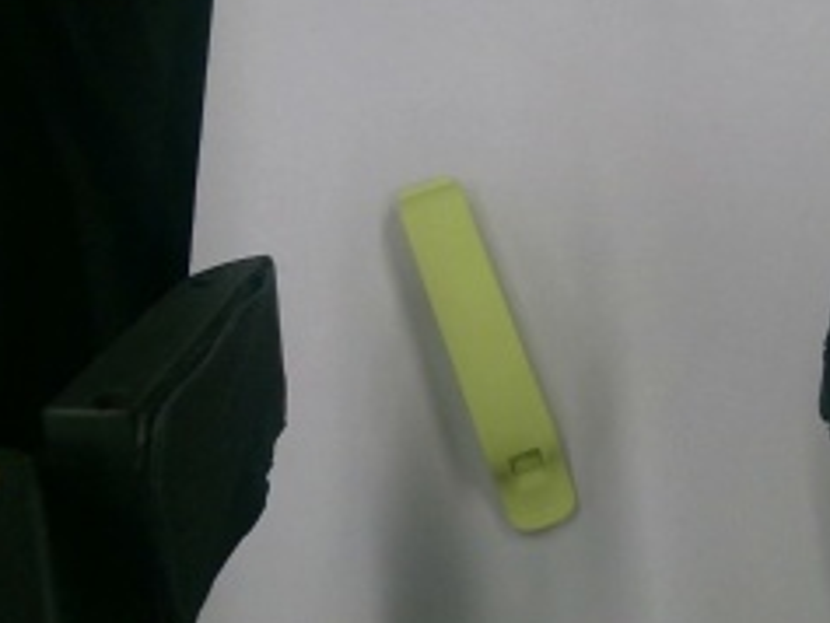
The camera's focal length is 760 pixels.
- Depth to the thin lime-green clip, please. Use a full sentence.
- The estimated depth of the thin lime-green clip from the camera is 5.4 inches.
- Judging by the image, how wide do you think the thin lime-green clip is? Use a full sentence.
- The breadth of the thin lime-green clip is about 0.5 inches.
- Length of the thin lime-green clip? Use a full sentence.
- Tip to tip, the thin lime-green clip measures about 2.7 inches.
